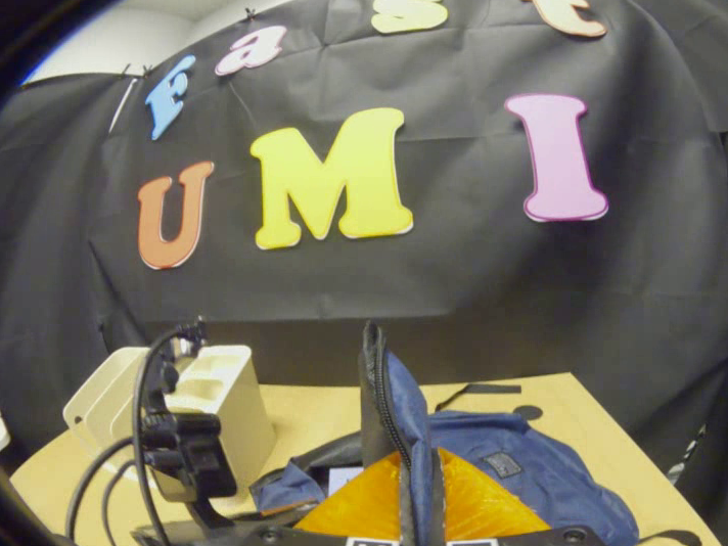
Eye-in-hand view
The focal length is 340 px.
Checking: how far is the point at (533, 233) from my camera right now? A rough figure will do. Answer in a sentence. The camera is 549 millimeters from the point at (533, 233).
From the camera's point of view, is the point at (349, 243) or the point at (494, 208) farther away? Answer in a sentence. It's the point at (349, 243).
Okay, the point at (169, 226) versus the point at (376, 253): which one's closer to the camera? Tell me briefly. Going with the point at (376, 253).
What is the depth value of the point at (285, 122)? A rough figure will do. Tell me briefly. About 704 millimeters.
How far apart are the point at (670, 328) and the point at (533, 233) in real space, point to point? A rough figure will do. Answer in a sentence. I'd say 384 millimeters.
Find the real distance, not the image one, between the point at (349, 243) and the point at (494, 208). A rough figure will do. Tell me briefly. Approximately 289 millimeters.
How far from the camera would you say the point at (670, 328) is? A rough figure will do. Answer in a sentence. The depth is 471 millimeters.
